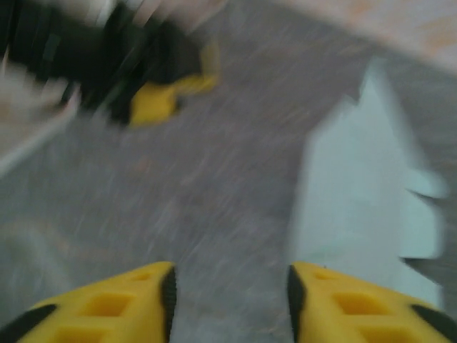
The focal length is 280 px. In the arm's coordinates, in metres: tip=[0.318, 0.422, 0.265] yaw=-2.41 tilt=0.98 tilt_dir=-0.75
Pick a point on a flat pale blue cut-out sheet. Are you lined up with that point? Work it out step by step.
Flat pale blue cut-out sheet: at (360, 200)
Going straight down, the gripper lands at: (259, 311)
Error right in the picture ≈ 0.134 m
Error up in the picture ≈ 0.123 m
Picture right, in the arm's axes = (cos(yaw), sin(yaw)) = (cos(-2.41), sin(-2.41)) = (-0.744, -0.668)
Picture up, in the arm's axes = (-sin(yaw), cos(yaw)) = (0.668, -0.744)
Move = error right × picture right + error up × picture up = 0.134 × (-0.744, -0.668) + 0.123 × (0.668, -0.744) = (-0.018, -0.181) m
Target = tip + move = (0.318, 0.422) + (-0.018, -0.181) = (0.300, 0.241) m
Length of the move = √((-0.018)² + (-0.181)²) = 0.182 m
Lined up (within 0.02 m)? 0.182 ≥ 0.02, so no
